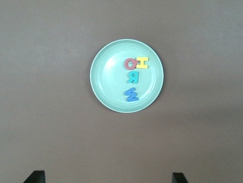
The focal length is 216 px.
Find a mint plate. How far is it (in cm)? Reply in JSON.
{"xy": [103, 85], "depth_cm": 60.6}
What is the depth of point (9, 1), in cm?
57.8
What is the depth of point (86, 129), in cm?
63.8
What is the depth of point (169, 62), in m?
0.600
